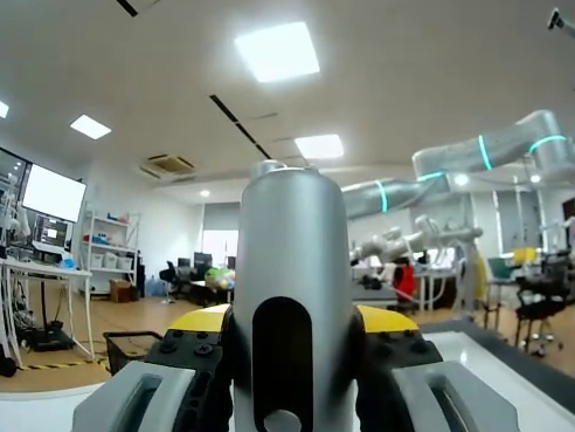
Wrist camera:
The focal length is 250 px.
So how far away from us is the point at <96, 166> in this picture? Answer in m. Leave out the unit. 3.73
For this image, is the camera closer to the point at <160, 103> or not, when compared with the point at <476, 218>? yes
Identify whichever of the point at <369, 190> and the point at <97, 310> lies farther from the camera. point at <97, 310>
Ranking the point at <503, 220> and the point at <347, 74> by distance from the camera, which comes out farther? point at <503, 220>
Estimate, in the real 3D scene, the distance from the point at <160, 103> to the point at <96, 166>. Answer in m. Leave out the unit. 2.66
